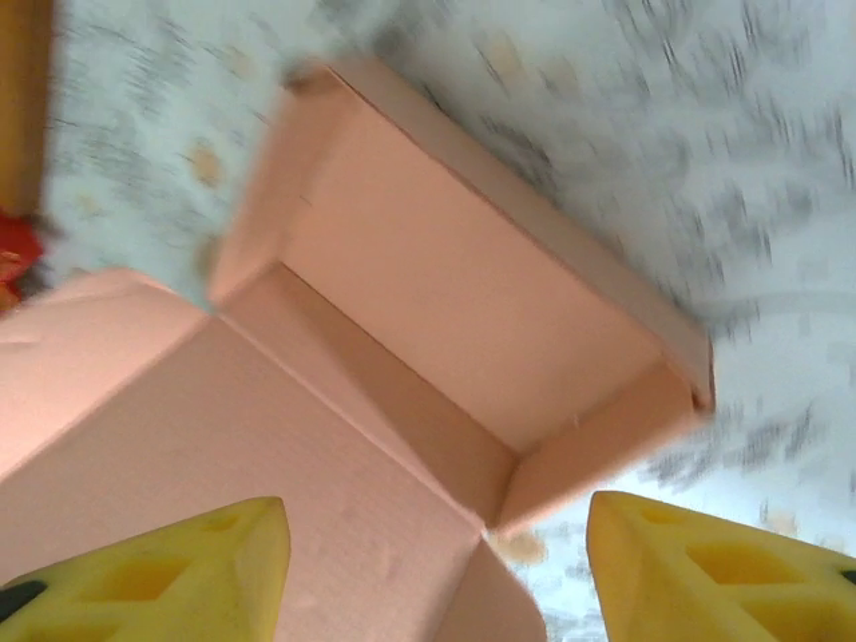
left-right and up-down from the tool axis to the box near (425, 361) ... 3 mm to the left, then 40 mm down
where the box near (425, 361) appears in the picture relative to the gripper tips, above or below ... above
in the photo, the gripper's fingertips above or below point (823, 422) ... below
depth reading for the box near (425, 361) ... 227 mm
